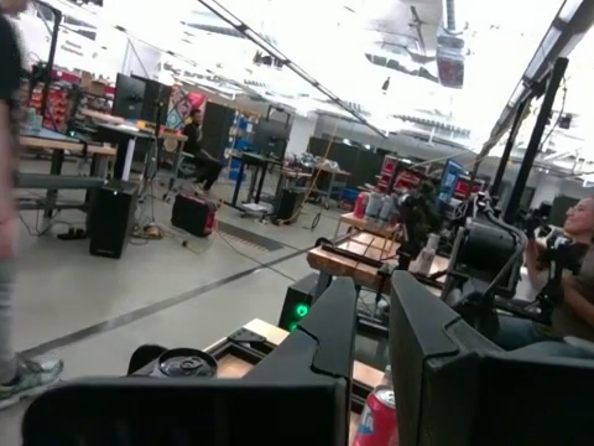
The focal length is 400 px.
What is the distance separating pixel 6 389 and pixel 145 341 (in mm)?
759

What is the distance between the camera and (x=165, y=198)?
5.685 m

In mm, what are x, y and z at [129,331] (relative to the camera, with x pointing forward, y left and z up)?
(2481, 1015, -659)

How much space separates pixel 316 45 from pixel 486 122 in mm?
2375

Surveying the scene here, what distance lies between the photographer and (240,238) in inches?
199.71

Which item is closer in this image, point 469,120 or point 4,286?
point 4,286

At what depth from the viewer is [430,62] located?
482.3 cm

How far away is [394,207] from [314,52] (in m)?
3.929

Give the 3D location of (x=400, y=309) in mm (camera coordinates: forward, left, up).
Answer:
(86, -23, -19)

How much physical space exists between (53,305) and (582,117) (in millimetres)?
5132

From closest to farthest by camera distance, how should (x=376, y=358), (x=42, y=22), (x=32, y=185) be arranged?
(x=376, y=358)
(x=32, y=185)
(x=42, y=22)

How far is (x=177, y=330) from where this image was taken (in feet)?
8.604

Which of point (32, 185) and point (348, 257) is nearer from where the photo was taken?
point (348, 257)

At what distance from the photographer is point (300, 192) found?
5742 mm

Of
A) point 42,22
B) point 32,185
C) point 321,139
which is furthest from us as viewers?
point 321,139

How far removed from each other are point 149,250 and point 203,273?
0.651 meters

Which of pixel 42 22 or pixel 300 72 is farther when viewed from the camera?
pixel 300 72

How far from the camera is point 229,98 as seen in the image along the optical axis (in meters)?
5.578

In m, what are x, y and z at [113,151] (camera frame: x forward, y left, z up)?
(3.768, 1.680, 0.652)

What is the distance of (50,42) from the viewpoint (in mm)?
3836

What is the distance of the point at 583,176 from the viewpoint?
4.324 meters

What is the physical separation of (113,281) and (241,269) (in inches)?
49.74

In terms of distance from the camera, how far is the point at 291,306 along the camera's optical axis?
231.6cm
